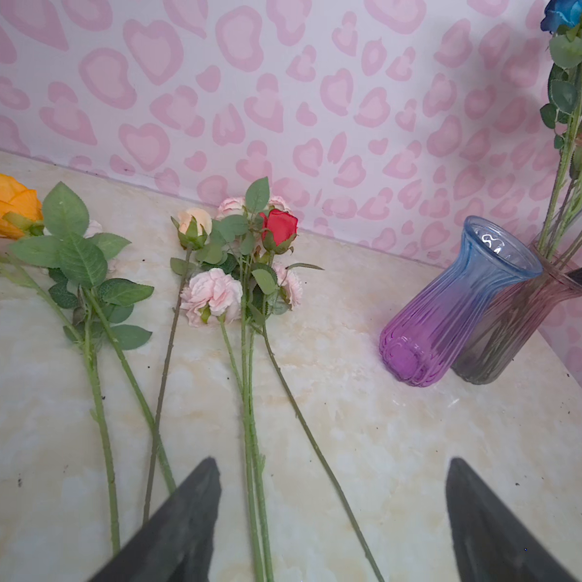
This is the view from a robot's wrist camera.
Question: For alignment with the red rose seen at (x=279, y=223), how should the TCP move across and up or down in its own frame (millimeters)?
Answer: left by 65 millimeters and down by 38 millimeters

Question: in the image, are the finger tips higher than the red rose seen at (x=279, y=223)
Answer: no

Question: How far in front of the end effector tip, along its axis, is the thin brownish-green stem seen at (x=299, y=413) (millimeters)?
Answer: 213 millimeters

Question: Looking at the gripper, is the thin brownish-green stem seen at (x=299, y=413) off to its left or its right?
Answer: left

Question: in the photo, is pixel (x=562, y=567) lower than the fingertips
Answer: yes

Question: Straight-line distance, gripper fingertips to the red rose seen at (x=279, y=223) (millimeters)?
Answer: 394 millimeters

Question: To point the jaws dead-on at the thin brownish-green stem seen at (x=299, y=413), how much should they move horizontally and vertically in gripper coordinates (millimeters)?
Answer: left by 32 millimeters and down by 196 millimeters

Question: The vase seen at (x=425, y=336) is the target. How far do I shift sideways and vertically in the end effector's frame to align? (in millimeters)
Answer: right by 130 millimeters and down by 156 millimeters

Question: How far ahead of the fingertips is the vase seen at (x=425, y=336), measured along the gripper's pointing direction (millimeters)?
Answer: 296 millimeters

